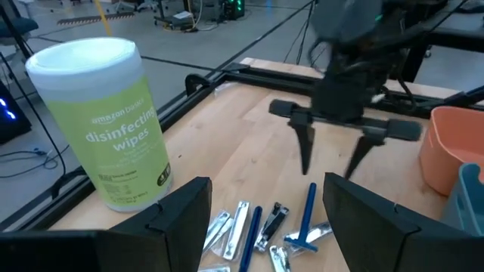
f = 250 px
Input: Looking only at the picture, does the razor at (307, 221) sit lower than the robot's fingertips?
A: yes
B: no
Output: A
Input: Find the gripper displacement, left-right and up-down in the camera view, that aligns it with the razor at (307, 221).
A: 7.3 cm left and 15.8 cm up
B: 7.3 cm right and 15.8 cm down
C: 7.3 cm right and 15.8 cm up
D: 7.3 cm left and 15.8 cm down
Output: B
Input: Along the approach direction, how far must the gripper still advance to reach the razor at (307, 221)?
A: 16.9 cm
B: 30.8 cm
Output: A
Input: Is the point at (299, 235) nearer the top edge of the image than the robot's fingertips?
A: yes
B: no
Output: B
